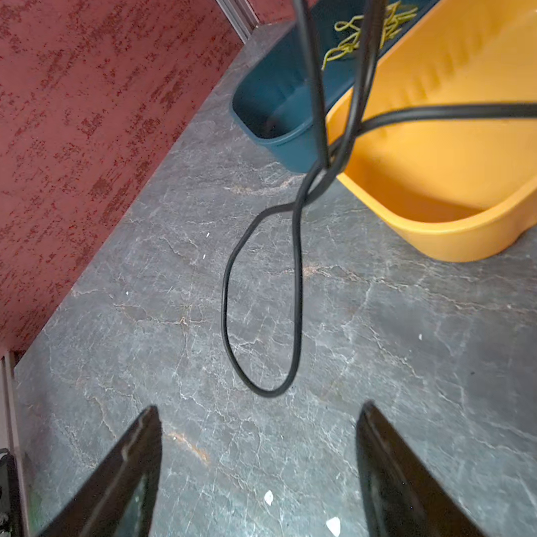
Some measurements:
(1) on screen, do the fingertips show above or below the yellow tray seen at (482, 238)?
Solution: The fingertips appear below the yellow tray seen at (482, 238) in the picture.
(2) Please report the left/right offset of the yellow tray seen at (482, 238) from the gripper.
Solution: From here, 5 inches to the right.
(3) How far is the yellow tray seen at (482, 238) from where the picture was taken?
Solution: I'd estimate 8 inches.
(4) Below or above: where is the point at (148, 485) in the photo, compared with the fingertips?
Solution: The point at (148, 485) appears below the fingertips in the photo.
